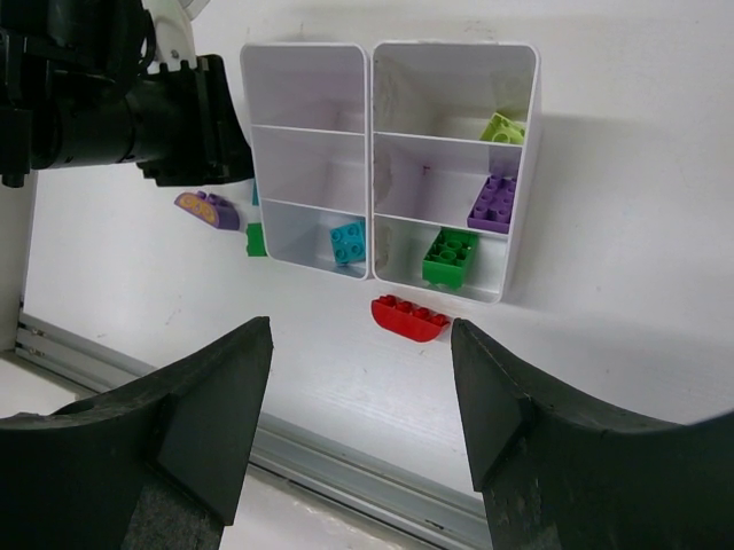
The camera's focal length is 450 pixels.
Question: How far am I from the container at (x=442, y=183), measured at the fingertips?
Answer: about 25.6cm

Question: How far away from the viewer does the green brick at (x=450, y=254) sit?
Answer: about 35.6cm

Question: Looking at the gripper, is the lime brick at (x=502, y=128) off to its left or its right?
Answer: right

Question: From the wrist camera, does the teal brick at (x=349, y=241) show up left or right of the gripper?
Answer: left

Question: From the tips of the fingers, how far forward along the approach axis is the lime brick at (x=502, y=128)?
Answer: about 23.3cm

Question: Are the gripper fingertips closer than 40cm to the purple brick at (x=494, y=201)? True or false?
Answer: true

Question: How far ahead of your fingertips is the teal brick at (x=349, y=241), counting only the way the gripper faces?
Answer: about 19.1cm

